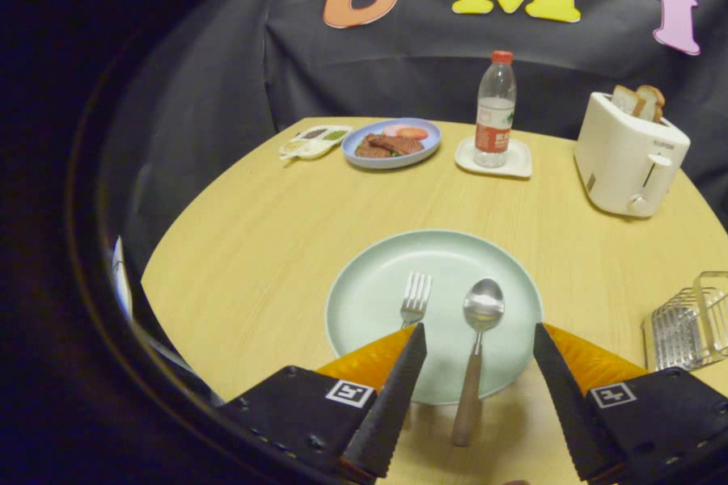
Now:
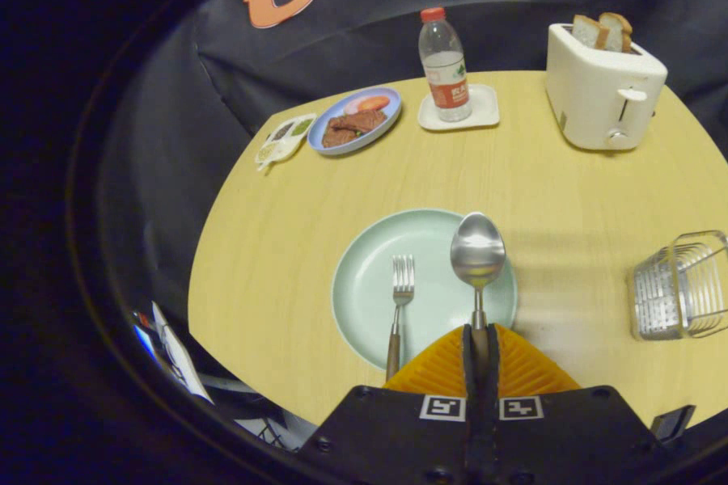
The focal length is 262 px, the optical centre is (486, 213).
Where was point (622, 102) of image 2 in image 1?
[649, 167]
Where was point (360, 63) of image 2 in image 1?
[407, 95]
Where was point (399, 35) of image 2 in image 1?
[447, 78]
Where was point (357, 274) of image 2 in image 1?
[365, 278]
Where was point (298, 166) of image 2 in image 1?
[323, 168]
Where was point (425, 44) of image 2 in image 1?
[485, 86]
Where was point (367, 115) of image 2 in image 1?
[406, 141]
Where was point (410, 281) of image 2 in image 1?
[423, 298]
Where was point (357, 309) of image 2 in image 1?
[349, 318]
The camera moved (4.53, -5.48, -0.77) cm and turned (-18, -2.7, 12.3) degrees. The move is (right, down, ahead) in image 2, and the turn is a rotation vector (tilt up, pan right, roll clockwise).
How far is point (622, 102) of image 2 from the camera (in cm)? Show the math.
Same point in image 1: (649, 167)
Lens distortion: too large to triangulate
Depth by eye ~ 26.0 cm
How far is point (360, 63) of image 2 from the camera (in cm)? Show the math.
Same point in image 1: (407, 95)
Lens distortion: too large to triangulate
Depth by eye ~ 54.9 cm
